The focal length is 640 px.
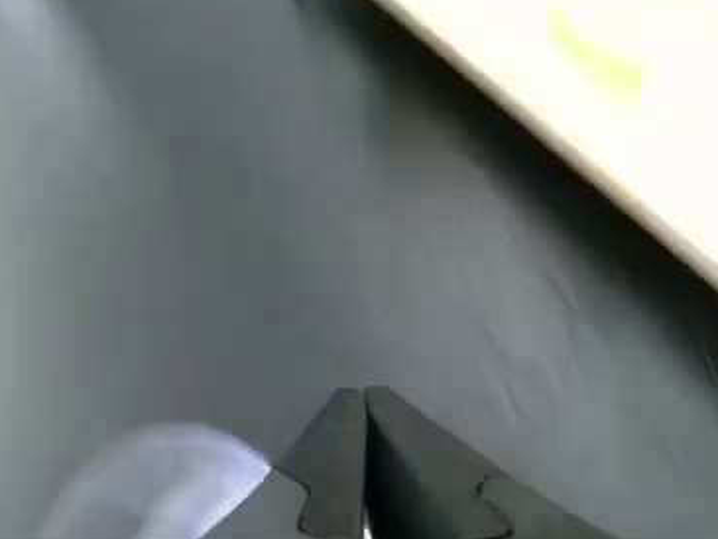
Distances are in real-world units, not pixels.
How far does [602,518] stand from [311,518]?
163mm

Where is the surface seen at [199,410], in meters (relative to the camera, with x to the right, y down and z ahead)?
(-0.062, 0.055, 0.240)

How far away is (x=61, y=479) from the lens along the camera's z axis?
0.241 meters

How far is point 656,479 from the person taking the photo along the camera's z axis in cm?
19.6

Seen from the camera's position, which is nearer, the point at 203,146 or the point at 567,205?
the point at 567,205

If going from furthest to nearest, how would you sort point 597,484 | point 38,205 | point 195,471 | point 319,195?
point 38,205
point 319,195
point 195,471
point 597,484

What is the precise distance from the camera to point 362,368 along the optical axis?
231mm

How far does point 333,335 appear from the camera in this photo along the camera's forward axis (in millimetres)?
239

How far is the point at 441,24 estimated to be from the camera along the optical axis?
23.3cm

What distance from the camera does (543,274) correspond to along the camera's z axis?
0.230 meters

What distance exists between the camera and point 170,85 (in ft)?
1.035

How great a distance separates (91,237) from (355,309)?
0.447 feet

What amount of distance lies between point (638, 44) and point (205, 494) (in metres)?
0.207

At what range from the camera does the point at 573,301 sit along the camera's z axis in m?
0.224

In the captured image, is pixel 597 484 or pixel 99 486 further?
pixel 99 486

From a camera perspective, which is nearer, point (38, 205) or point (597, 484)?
point (597, 484)

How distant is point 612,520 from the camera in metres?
0.194

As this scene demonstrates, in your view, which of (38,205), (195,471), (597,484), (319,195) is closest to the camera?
(597,484)

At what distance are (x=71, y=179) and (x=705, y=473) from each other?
29.0 centimetres

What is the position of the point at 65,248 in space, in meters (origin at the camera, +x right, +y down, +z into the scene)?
(-0.139, -0.010, 0.289)

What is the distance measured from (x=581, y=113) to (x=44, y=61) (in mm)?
292

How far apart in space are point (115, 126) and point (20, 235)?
71mm

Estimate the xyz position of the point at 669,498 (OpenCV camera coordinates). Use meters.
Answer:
(0.092, 0.068, 0.193)
